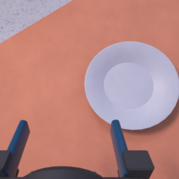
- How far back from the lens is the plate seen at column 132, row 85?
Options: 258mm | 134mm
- 258mm
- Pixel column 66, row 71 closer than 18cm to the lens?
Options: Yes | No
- No
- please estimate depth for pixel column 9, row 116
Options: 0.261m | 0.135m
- 0.261m
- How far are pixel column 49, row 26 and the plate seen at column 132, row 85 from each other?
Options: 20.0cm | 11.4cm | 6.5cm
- 20.0cm
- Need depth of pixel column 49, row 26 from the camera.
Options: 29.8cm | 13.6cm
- 29.8cm
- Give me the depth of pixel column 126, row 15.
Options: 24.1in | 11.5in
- 11.5in
